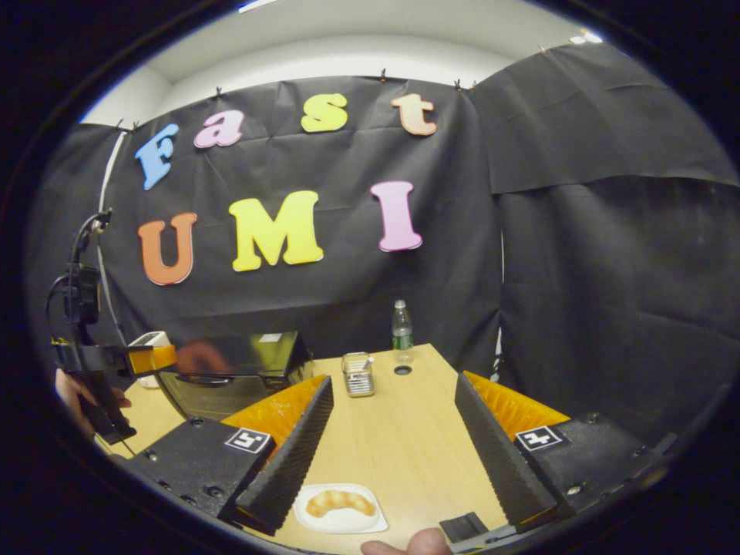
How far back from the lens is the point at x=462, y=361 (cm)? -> It's about 104.2 centimeters away.
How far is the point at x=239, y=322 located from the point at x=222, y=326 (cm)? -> It's about 8.1 centimeters.
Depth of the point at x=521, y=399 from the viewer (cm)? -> It's 9.0 centimeters away.
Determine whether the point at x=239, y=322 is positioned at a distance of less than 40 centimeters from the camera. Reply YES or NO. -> NO
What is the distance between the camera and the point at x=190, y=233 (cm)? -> 77.3 centimeters or so.
